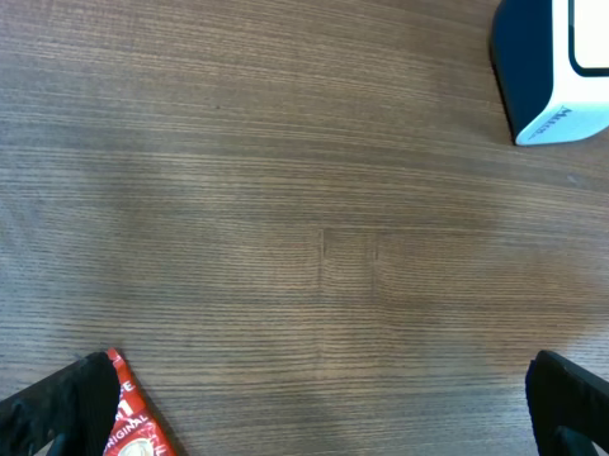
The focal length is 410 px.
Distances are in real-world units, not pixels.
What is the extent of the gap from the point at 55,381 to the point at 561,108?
0.319m

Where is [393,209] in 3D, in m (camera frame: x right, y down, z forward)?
(0.062, -0.013, 0.284)

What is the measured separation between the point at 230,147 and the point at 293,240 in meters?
0.072

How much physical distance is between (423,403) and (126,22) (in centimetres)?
31.2

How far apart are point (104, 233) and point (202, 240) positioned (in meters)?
0.054

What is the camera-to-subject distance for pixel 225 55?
283mm

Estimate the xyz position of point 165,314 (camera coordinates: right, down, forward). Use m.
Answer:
(-0.078, 0.049, 0.237)

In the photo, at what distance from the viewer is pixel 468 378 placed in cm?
26.7

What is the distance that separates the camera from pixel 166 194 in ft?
0.829

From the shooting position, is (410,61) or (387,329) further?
(410,61)

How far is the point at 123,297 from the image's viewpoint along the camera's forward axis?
0.768 feet

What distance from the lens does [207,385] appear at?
0.232 metres

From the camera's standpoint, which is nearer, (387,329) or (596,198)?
(387,329)

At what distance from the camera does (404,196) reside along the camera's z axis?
288mm

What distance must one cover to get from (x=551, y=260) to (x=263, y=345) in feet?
0.737

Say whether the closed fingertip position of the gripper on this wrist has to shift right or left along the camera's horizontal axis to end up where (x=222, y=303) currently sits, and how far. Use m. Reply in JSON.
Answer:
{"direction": "left", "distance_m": 0.052}

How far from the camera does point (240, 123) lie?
0.898 ft

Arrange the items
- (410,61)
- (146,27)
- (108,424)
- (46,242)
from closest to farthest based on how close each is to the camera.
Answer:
(108,424) → (46,242) → (146,27) → (410,61)

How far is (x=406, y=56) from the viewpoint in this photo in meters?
0.317

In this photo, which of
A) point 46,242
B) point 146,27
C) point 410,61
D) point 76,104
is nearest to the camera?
point 46,242

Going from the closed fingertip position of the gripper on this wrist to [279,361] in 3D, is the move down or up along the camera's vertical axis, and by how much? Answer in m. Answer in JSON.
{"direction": "down", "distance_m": 0.045}

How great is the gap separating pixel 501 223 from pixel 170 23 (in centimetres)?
27.4

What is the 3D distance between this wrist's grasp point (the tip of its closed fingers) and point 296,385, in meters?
0.159

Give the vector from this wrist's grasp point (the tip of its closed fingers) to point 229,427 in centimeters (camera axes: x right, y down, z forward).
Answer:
(-4.6, 7.7, 13.5)

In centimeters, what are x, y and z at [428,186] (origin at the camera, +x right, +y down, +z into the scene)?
(9.0, -3.0, 29.4)

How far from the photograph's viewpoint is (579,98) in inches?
10.64

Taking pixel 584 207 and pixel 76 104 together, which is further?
pixel 584 207
